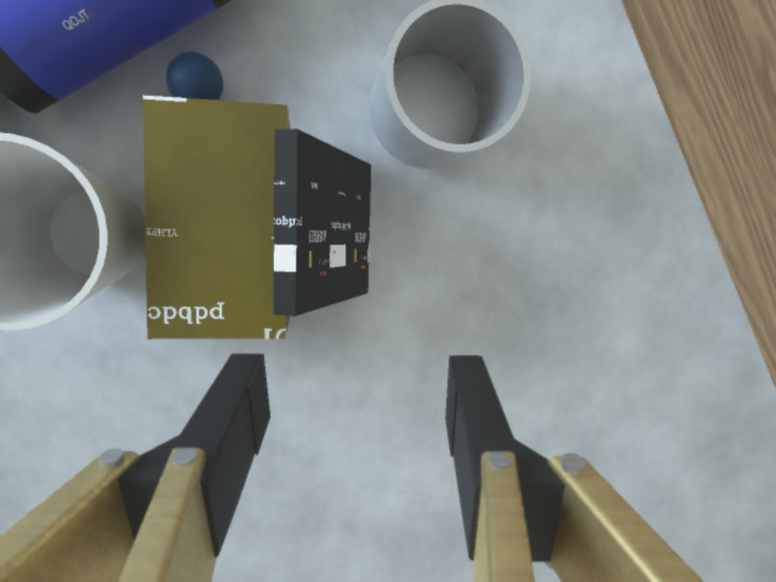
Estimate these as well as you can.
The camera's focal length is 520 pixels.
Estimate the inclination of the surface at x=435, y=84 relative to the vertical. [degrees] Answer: 90°
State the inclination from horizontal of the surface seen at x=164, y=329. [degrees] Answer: 0°
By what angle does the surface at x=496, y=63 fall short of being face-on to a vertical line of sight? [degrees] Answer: 90°
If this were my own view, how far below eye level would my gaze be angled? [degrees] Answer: 80°
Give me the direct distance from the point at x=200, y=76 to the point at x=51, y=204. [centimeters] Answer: 11 centimeters
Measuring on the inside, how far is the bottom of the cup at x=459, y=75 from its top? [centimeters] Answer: 7 centimeters
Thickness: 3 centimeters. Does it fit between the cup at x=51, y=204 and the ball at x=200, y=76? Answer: Yep
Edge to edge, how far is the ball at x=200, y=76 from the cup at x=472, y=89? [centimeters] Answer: 9 centimeters
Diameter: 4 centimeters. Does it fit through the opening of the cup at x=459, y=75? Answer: Yep
